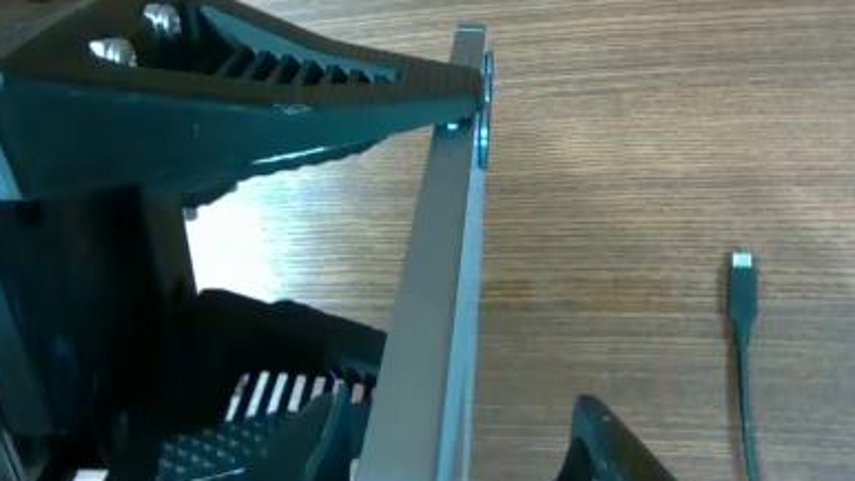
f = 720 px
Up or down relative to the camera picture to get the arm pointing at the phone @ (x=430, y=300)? up
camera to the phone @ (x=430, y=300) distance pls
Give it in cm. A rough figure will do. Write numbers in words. ten centimetres
